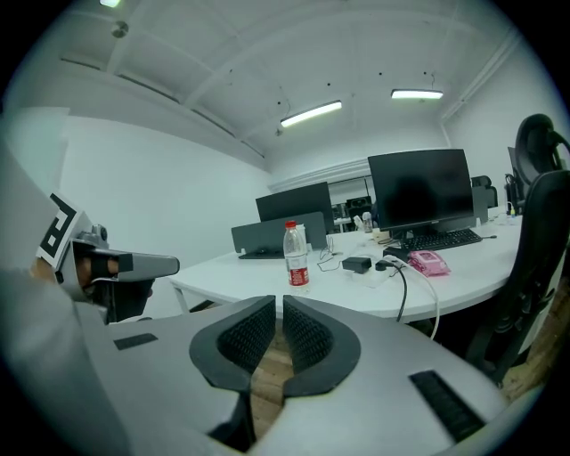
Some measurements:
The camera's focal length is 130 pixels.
pixel 305,199 depth estimate ... 0.99 meters.
Euclidean pixel 251,125–pixel 236,225 ... 2.36 meters.
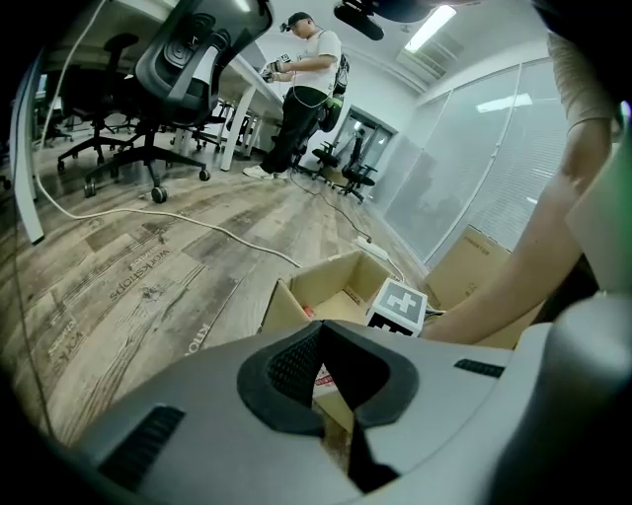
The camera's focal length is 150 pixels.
pixel 221,329 depth estimate ... 0.24 meters.
Euclidean pixel 190,211–pixel 344,193 ... 2.51 meters.
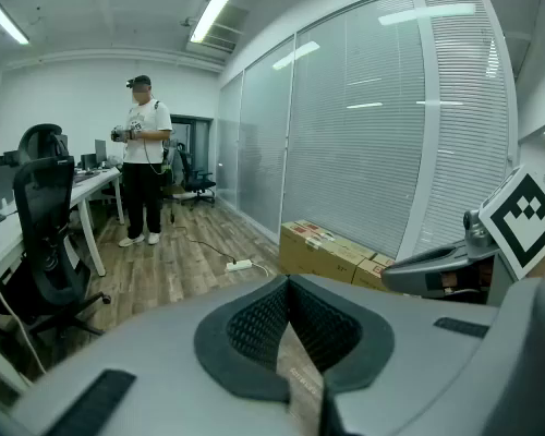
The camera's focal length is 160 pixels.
pixel 282,304 depth estimate ... 0.10 meters.
Euclidean pixel 172,268–pixel 282,304 ... 1.62 meters.
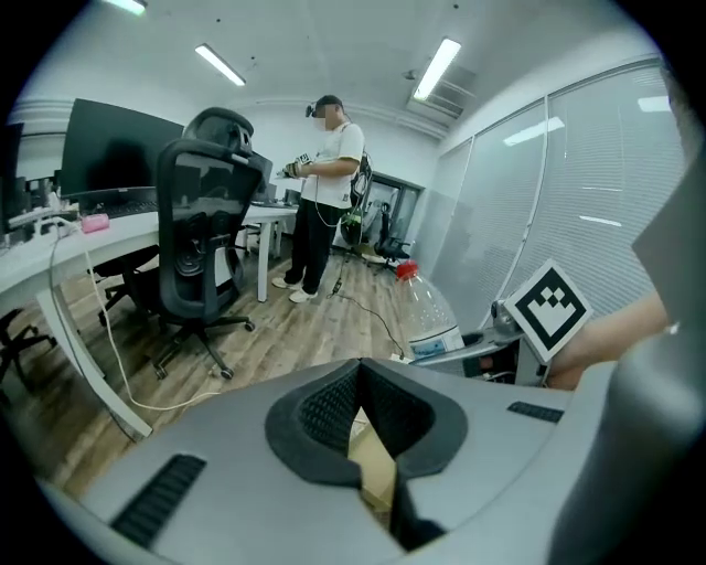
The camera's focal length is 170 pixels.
pixel 459,259 depth estimate ... 1.63 meters.
Euclidean pixel 459,259–pixel 360,265 ... 1.70 meters.
